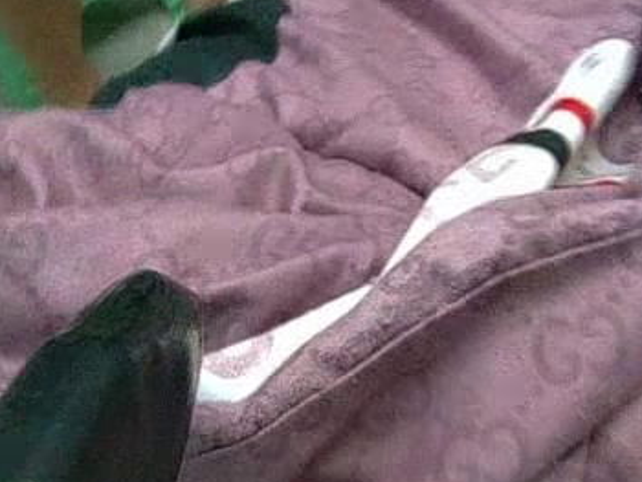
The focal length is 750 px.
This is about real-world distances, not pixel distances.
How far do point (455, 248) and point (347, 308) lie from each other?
2.2cm

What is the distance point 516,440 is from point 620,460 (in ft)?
0.064

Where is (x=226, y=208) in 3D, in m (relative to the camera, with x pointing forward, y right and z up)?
(0.167, -0.021, 0.007)

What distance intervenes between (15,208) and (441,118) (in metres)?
0.130

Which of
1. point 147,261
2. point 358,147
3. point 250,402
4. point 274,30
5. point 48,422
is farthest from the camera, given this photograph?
point 274,30

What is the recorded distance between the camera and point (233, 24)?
0.999 ft

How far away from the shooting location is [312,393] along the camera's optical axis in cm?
12.6

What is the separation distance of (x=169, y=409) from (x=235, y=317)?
0.052 metres

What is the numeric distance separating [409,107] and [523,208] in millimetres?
119

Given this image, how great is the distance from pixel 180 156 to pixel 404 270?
10.6 centimetres

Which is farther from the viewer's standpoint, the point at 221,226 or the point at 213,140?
the point at 213,140

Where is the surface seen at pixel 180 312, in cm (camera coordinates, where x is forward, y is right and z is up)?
(9.6, -1.8, -0.9)

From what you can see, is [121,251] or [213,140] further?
[213,140]

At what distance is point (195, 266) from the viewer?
151mm

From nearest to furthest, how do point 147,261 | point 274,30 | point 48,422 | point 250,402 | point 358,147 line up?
point 48,422, point 250,402, point 147,261, point 358,147, point 274,30

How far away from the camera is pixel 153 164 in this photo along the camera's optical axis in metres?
0.204

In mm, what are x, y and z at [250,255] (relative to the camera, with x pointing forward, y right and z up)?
(154, -14, -3)

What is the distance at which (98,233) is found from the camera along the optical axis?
6.18 inches

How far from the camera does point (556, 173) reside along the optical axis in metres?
0.158

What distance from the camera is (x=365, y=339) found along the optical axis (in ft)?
0.417

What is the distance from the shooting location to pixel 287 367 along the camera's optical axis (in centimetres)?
12.8

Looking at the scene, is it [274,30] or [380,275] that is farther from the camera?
[274,30]

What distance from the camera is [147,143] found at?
0.226 metres
